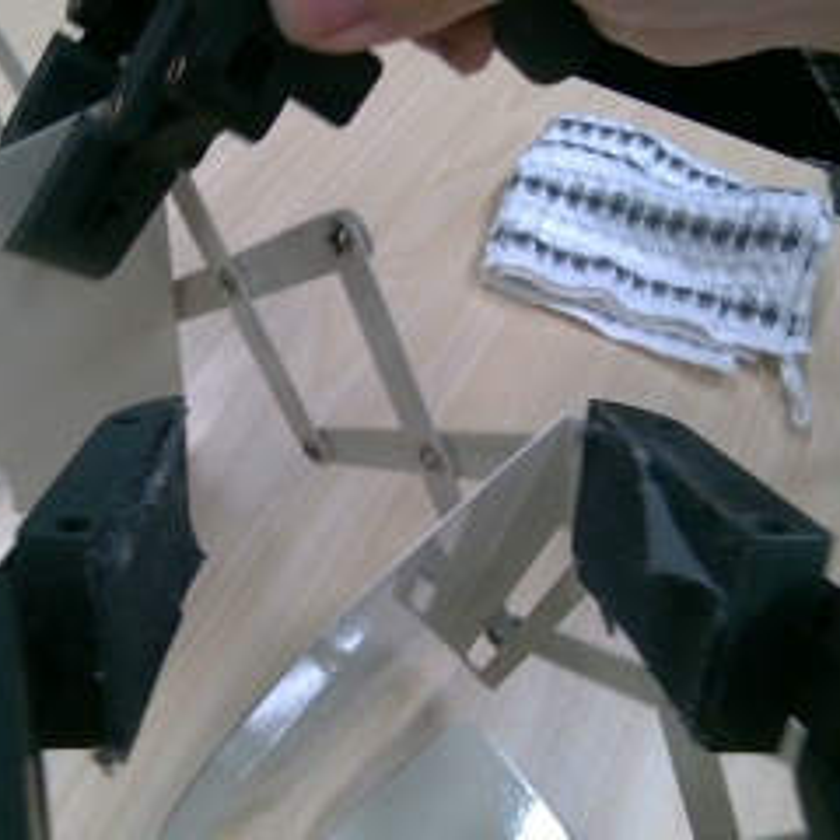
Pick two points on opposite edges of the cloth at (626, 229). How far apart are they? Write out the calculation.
Physical span: about 15.3 cm
Edge pixels: (511, 177), (811, 312)
Apparent span = sqrt((811 - 511)^2 + (312 - 177)^2) = 329 px
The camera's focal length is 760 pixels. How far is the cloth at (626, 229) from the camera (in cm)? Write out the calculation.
Depth = focal length * physical span / apparent span = 760 * 15.3 / 329 = 35.3 cm
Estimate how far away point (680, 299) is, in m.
0.359
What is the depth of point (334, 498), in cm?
30.2
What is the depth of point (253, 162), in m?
0.412
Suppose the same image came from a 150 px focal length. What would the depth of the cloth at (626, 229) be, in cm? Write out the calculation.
Depth = focal length * physical span / apparent span = 150 * 15.3 / 329 = 7.0 cm
